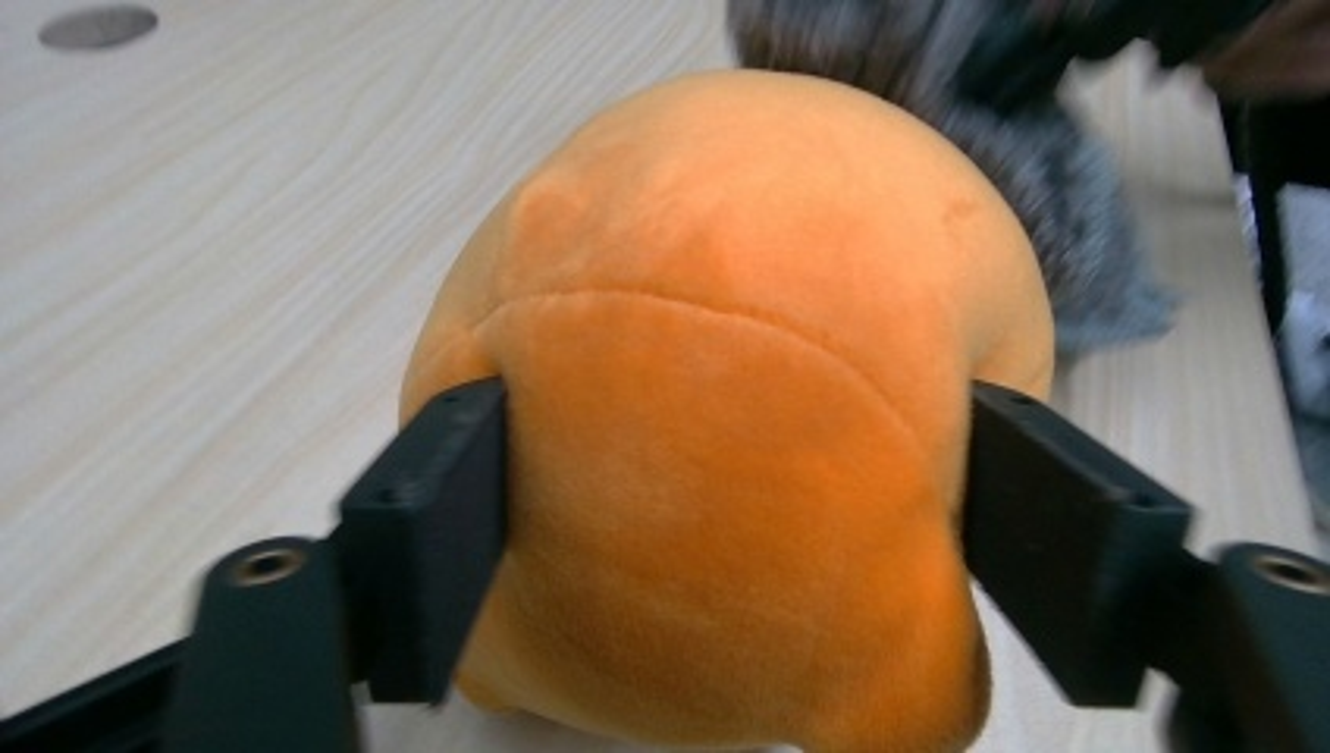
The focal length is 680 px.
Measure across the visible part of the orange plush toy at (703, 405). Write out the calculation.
True size ≈ 7.5 cm
Opposite edges: (418, 350), (963, 456)
Size in the image = √((963 − 418)² + (456 − 350)²) = 555 px
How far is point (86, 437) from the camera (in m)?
0.186
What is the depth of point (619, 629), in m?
0.080
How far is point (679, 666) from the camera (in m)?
0.078
